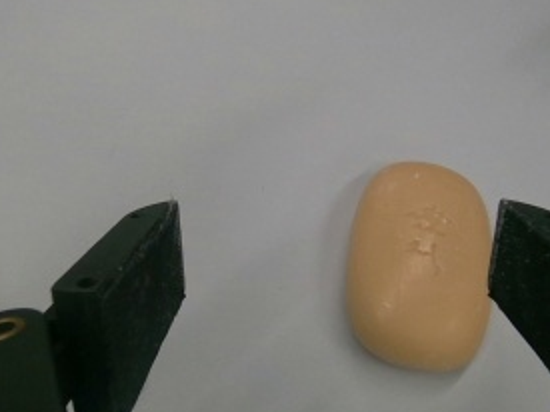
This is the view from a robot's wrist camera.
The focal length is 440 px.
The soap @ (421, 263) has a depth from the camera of 16 cm.
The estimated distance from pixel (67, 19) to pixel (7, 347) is 28 cm.
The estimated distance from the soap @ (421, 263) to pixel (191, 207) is 11 cm.
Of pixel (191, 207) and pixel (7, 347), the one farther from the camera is pixel (191, 207).
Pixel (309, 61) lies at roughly 26 cm from the camera.
